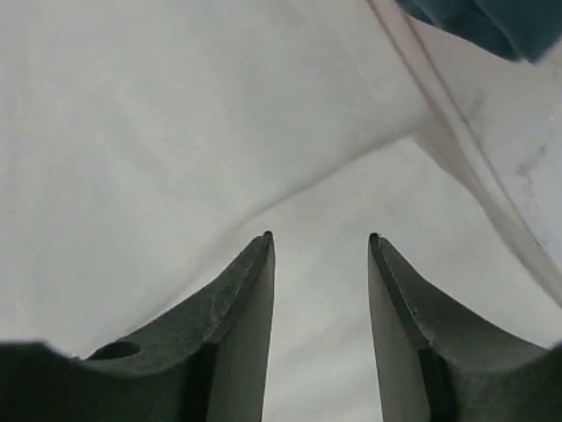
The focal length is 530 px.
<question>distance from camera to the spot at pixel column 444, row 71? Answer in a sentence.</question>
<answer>The depth of the spot at pixel column 444, row 71 is 22.4 cm.</answer>
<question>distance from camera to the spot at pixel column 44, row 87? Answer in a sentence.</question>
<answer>The depth of the spot at pixel column 44, row 87 is 32.5 cm.</answer>
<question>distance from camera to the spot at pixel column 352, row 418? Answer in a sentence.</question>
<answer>The depth of the spot at pixel column 352, row 418 is 29.0 cm.</answer>
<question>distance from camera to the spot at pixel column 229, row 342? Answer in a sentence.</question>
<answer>The depth of the spot at pixel column 229, row 342 is 8.6 cm.</answer>
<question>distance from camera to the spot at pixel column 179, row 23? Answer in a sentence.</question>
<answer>The depth of the spot at pixel column 179, row 23 is 27.5 cm.</answer>
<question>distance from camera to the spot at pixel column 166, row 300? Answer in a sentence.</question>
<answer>The depth of the spot at pixel column 166, row 300 is 32.5 cm.</answer>
